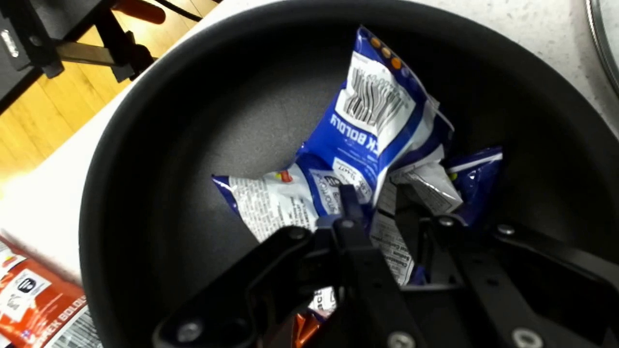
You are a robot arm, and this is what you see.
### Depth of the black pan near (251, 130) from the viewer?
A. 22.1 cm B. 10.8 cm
A

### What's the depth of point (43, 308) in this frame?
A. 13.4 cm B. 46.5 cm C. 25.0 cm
C

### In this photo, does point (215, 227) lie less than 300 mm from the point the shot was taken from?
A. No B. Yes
B

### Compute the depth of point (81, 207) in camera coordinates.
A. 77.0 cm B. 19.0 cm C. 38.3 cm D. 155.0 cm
B

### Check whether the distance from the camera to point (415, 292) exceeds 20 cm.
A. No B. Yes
A

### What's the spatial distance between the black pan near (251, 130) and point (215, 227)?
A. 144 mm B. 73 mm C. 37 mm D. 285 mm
B

